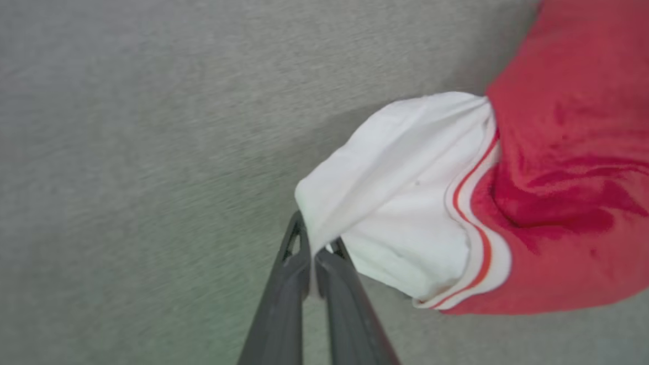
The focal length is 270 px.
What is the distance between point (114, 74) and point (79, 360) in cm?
17.3

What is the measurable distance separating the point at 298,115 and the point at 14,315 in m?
0.203

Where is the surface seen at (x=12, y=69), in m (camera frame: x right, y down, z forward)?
(-0.214, -0.078, 0.164)

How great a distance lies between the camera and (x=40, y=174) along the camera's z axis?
15.3cm

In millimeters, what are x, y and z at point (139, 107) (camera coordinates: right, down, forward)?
(-118, -48, 166)

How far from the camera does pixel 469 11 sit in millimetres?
212

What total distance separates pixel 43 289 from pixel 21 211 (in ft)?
0.162

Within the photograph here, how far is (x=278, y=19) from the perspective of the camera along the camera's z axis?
19.1 centimetres

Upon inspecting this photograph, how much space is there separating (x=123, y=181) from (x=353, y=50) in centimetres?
17.2

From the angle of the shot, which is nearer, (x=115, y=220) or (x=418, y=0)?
(x=115, y=220)

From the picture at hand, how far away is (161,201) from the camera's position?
15.6 centimetres

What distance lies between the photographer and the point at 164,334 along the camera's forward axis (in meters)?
0.145

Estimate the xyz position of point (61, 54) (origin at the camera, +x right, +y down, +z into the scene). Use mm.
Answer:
(-180, -88, 169)

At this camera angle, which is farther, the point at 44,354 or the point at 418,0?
the point at 418,0

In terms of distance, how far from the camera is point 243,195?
0.162 m

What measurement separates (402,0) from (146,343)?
28.6 cm

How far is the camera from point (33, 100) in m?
0.161

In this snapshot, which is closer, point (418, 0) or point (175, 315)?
point (175, 315)

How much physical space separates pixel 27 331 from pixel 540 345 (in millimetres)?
303

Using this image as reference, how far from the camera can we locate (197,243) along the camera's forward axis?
0.507 ft

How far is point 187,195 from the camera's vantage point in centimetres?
15.9
